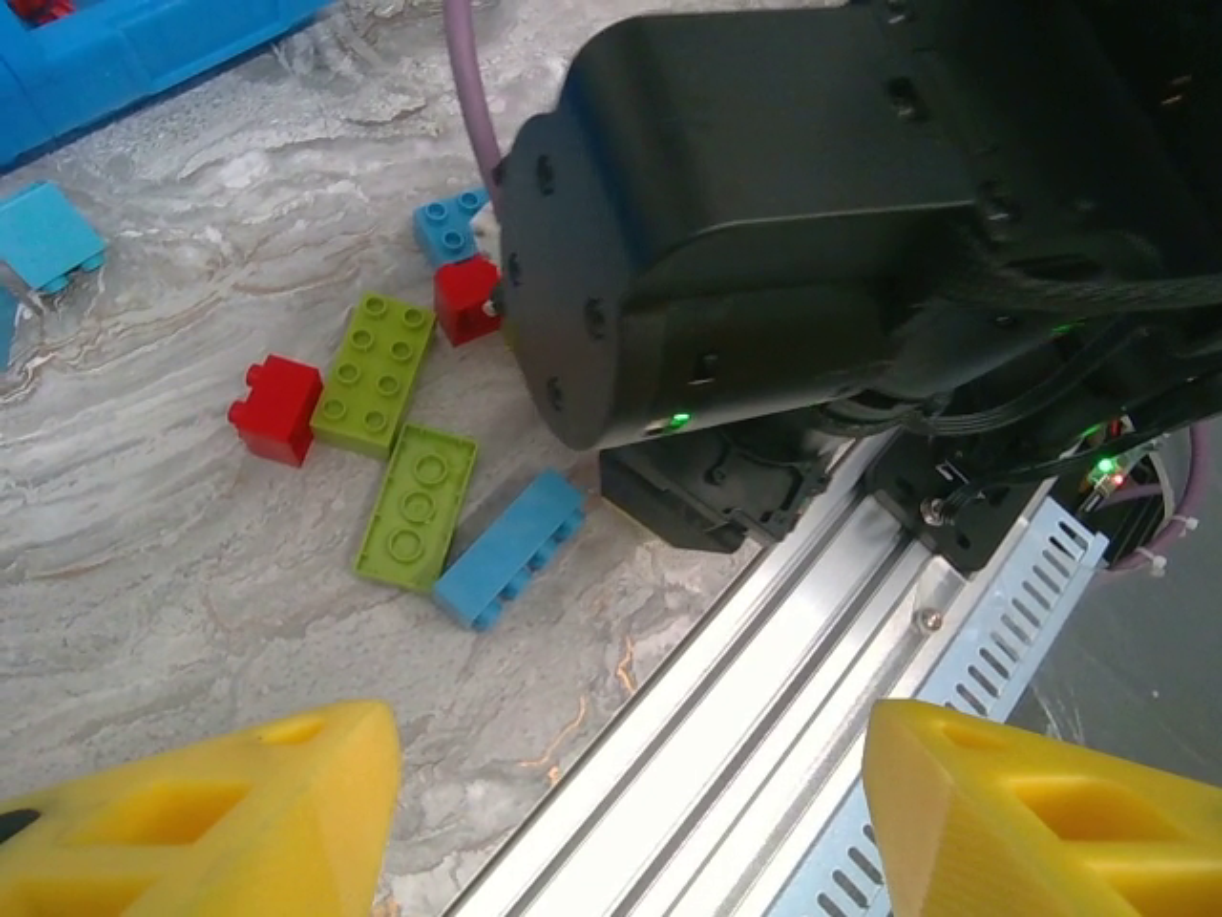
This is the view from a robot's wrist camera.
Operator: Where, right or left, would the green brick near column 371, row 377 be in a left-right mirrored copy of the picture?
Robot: Right
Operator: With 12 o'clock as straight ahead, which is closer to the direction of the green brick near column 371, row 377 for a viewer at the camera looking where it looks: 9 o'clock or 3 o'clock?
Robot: 9 o'clock
